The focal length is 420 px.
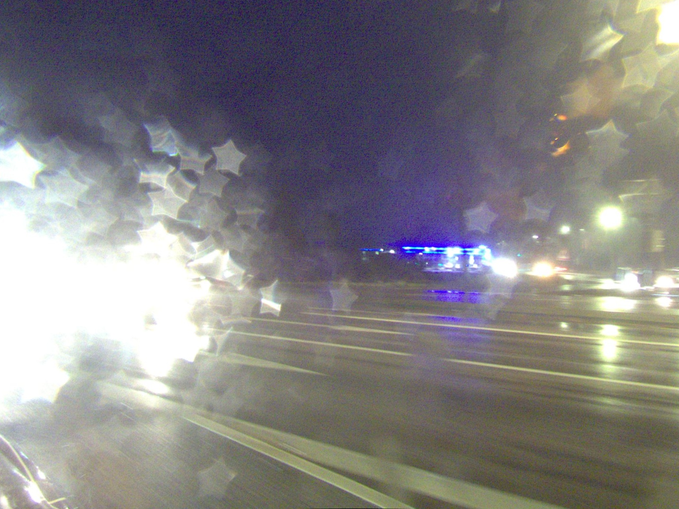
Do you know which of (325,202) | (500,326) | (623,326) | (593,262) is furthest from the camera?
(325,202)

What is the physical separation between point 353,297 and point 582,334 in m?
9.12

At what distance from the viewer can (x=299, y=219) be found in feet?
159

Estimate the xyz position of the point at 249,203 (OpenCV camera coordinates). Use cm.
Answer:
(-1079, -598, 5136)

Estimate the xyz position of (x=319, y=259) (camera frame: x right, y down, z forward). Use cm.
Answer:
(-159, 43, 3497)

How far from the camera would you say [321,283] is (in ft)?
108

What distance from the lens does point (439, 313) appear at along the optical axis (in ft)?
42.1

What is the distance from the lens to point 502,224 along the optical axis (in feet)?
107

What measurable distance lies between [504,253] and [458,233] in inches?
229

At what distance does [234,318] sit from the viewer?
34.8 ft

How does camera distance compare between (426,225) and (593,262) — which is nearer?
(593,262)

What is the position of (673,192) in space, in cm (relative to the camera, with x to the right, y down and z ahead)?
(1764, -319, 2161)

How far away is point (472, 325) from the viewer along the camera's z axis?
9459 millimetres

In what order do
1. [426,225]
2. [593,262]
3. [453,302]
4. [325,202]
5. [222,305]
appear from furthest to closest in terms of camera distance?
1. [426,225]
2. [325,202]
3. [593,262]
4. [453,302]
5. [222,305]

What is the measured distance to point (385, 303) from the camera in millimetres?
14203

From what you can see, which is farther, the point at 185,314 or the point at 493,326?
the point at 185,314

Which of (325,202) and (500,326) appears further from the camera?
(325,202)

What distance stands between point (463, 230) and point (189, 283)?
26734 millimetres

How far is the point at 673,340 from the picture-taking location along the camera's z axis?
770 cm

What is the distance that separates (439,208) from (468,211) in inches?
161

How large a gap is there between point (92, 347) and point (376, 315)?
8.02 metres

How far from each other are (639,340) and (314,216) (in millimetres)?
39175

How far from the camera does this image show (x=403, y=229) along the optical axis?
66.2 m
